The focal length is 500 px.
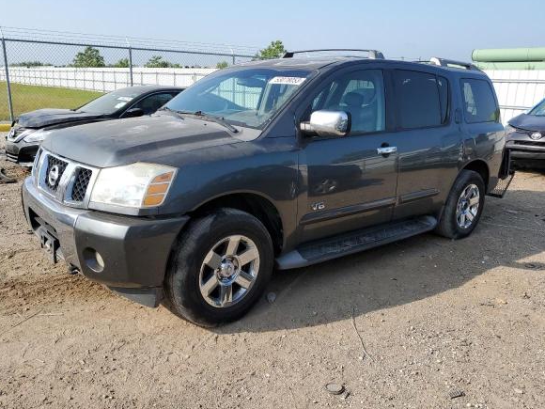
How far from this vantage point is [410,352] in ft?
10.7

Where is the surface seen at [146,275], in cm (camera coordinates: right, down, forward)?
(-77, 44, 303)

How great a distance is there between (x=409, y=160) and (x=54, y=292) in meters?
3.20

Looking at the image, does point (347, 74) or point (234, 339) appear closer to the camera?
point (234, 339)

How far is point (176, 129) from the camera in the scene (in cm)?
361

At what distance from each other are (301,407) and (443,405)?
0.79 m

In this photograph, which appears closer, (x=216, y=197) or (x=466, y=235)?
(x=216, y=197)

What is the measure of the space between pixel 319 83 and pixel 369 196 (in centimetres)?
106

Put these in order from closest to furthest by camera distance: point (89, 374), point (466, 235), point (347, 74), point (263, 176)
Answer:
point (89, 374) < point (263, 176) < point (347, 74) < point (466, 235)

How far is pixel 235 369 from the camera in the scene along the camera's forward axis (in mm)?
2996

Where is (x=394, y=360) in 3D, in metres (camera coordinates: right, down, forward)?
(0.77, 0.98, 3.17)

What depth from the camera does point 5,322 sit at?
332cm

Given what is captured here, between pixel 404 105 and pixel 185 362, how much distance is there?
3.02 metres

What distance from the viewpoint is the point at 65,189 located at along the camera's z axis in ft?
10.5

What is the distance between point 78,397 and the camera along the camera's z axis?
2.66 m

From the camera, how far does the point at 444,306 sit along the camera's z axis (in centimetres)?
393

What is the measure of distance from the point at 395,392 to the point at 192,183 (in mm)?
1705

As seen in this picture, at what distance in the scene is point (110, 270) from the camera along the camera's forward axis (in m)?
2.99

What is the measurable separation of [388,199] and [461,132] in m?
1.41

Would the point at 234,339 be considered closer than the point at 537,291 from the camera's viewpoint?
Yes

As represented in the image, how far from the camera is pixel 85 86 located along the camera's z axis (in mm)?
36726

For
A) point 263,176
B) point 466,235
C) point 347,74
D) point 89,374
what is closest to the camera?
point 89,374

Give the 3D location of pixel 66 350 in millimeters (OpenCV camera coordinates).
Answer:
(-1280, 904, 3067)
